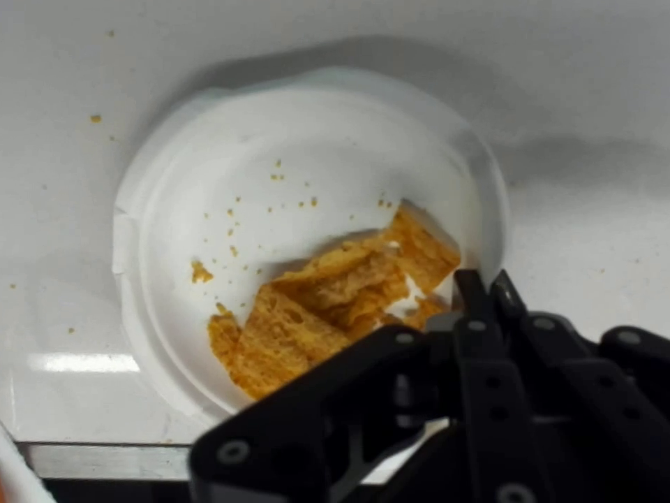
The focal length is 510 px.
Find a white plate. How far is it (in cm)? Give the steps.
Location: (364, 140)
Opposite edges: (121, 303), (464, 122)
Span in pixels = √((464 − 121)² + (303 − 122)²) = 388 px
True span ≈ 14.2 cm
Depth = focal length × true span / span in pixels = 510 × 14.2 / 388 = 18.7 cm
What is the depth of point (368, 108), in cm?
16.9
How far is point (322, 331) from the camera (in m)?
0.186
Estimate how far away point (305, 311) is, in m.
0.186
